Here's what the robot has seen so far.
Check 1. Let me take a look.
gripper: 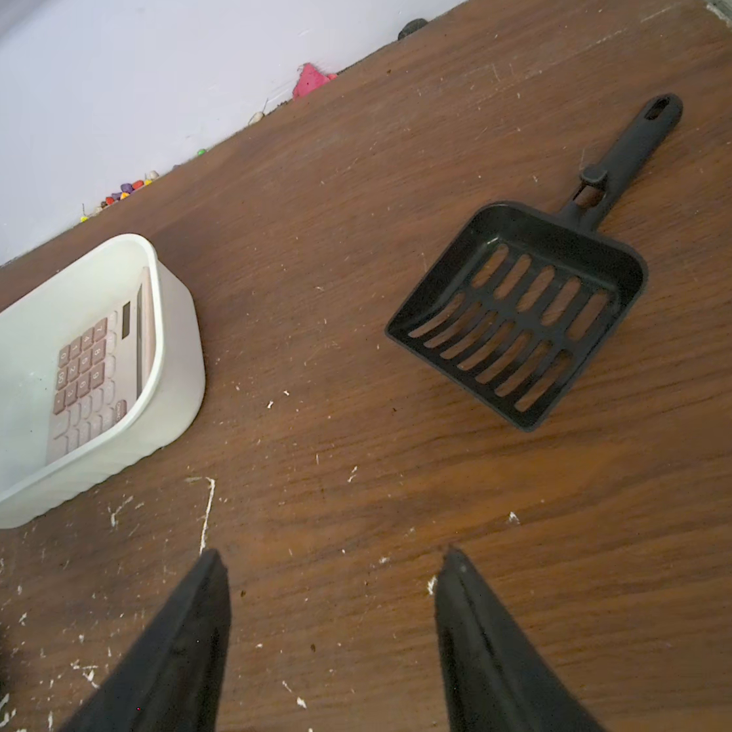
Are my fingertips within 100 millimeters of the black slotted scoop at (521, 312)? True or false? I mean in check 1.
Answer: False.
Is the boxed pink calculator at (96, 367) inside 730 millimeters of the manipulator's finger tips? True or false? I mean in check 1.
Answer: True.
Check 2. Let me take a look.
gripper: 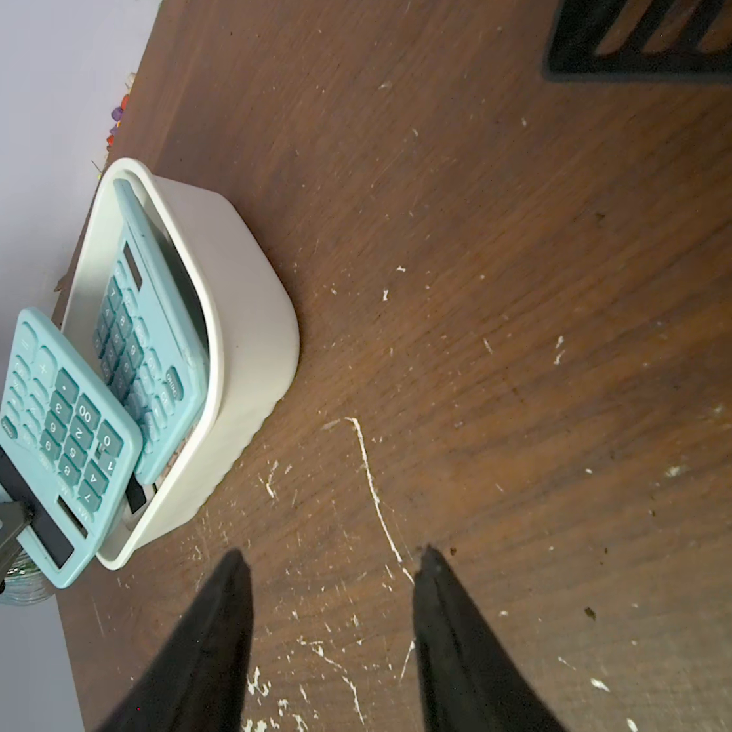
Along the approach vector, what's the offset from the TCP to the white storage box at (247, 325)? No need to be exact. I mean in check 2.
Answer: 126 millimeters.
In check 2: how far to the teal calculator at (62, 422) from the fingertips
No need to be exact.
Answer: 230 millimeters.
